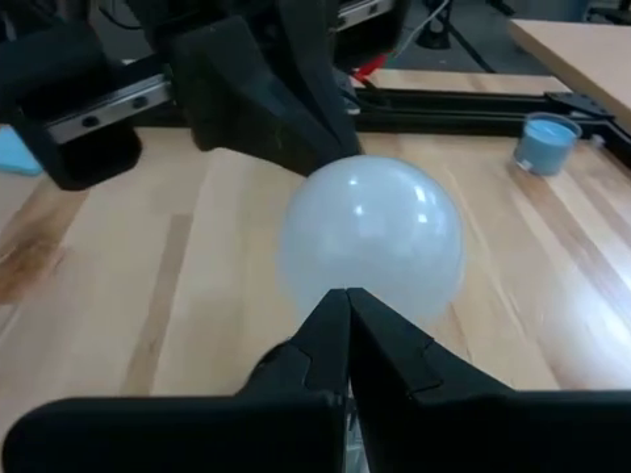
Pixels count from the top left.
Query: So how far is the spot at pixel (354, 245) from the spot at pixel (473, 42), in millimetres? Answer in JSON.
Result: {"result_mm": 3410}
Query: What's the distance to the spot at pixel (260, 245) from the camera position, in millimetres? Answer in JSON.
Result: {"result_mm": 321}
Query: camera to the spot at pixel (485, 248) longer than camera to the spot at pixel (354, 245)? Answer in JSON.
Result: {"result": true}
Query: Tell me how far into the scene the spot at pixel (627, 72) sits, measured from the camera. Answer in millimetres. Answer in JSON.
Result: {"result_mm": 627}
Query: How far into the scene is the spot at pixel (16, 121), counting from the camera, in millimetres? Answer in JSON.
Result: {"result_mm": 142}
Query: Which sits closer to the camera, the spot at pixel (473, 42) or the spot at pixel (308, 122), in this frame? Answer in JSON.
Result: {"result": "spot at pixel (308, 122)"}
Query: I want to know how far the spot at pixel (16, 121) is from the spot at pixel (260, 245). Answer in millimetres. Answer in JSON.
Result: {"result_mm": 194}
